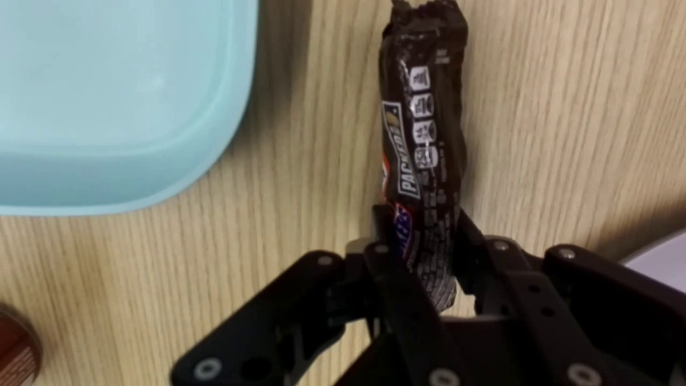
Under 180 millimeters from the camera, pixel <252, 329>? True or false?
True

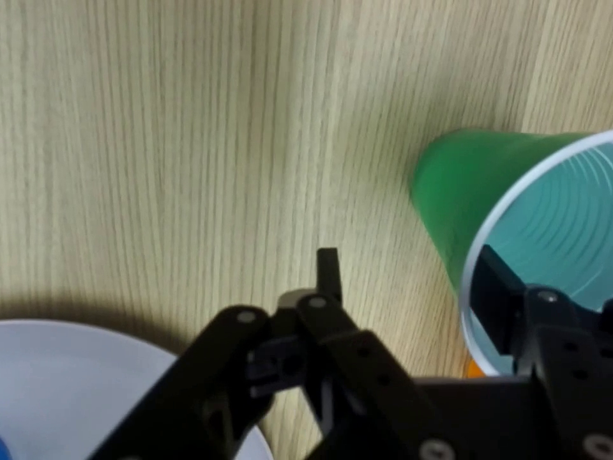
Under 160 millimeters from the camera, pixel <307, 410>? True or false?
False

